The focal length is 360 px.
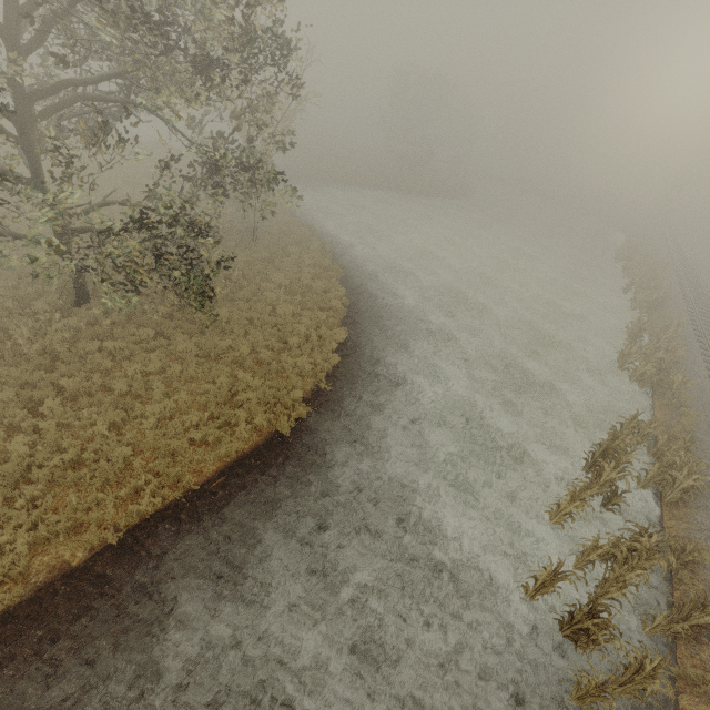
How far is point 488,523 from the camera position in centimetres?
998

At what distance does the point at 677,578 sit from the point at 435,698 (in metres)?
7.46

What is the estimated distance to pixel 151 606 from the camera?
22.9 ft

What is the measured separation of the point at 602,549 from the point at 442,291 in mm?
16043

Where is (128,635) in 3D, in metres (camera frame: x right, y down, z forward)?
(-4.20, 5.18, 6.57)

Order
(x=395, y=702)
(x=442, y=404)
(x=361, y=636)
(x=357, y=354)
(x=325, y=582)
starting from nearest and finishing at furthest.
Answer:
(x=395, y=702) < (x=361, y=636) < (x=325, y=582) < (x=442, y=404) < (x=357, y=354)

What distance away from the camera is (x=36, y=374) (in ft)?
33.7

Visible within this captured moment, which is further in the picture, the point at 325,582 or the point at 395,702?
the point at 325,582

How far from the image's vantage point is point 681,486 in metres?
11.2

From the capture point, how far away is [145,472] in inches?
354

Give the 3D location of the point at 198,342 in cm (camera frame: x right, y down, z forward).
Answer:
(-574, -47, 1298)

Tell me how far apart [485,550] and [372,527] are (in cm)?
305

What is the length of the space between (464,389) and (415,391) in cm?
225

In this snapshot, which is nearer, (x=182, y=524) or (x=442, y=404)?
(x=182, y=524)

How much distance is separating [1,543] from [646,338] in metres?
29.9

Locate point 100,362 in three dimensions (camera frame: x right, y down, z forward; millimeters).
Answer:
(-7996, 226, 11148)

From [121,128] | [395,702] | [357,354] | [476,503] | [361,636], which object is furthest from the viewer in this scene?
[121,128]

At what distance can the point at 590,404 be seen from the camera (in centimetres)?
1562

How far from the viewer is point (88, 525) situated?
7801 mm

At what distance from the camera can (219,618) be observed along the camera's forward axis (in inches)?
278

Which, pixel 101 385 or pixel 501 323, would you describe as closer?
pixel 101 385
